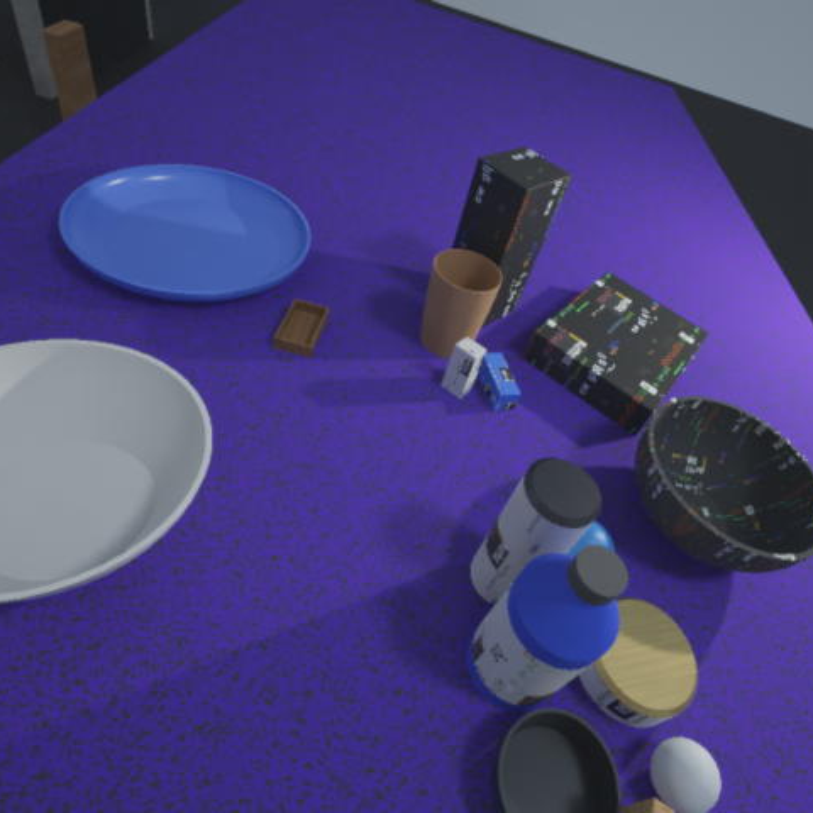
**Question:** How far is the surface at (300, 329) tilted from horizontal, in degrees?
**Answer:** 0 deg

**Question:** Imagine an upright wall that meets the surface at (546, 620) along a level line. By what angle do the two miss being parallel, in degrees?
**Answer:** 34 deg

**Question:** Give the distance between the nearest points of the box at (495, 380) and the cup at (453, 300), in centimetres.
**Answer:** 2.0 centimetres

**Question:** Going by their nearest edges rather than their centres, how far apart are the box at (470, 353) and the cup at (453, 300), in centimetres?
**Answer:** 2.3 centimetres

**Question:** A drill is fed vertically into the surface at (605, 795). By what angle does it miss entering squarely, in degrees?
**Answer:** 82 deg

